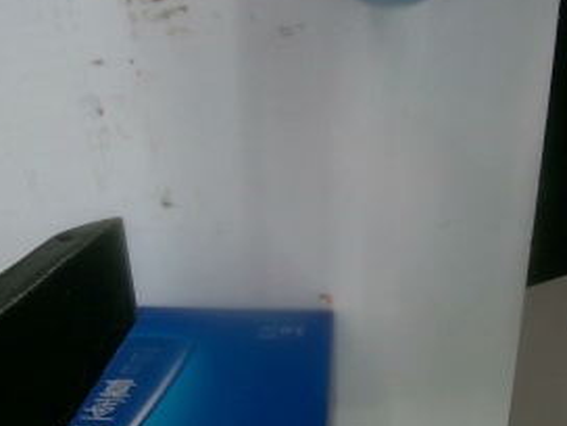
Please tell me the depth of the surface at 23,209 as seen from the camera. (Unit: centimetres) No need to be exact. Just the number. 35
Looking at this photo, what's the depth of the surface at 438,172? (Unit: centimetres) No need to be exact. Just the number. 30
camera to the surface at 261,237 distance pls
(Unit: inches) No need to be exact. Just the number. 13
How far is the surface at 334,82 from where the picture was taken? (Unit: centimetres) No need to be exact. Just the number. 29
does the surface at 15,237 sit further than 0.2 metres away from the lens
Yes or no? Yes
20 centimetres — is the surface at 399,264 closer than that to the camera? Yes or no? No
